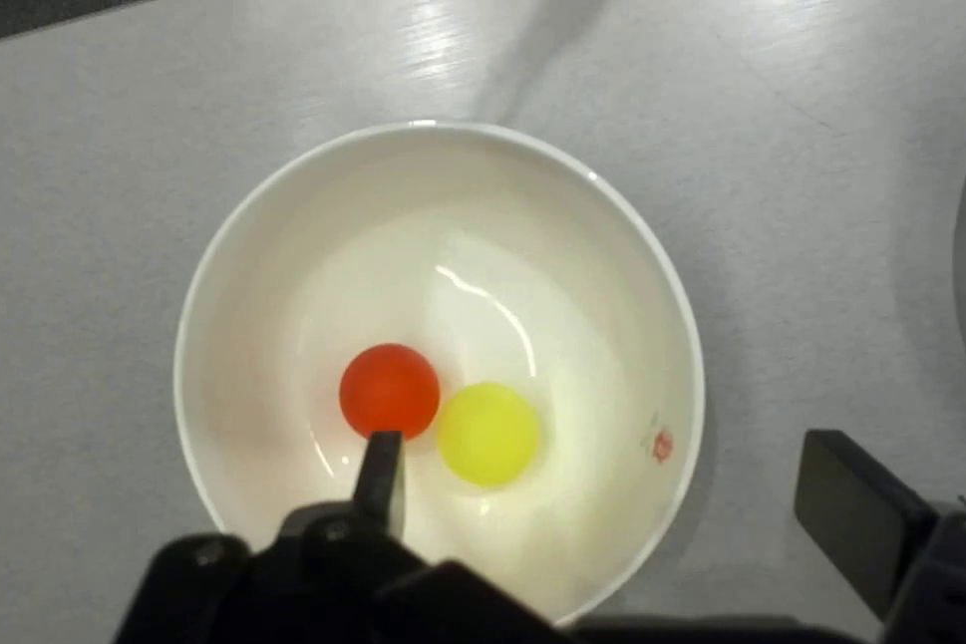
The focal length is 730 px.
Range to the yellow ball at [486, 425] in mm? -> 295
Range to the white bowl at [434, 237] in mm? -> 292
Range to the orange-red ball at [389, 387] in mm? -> 277
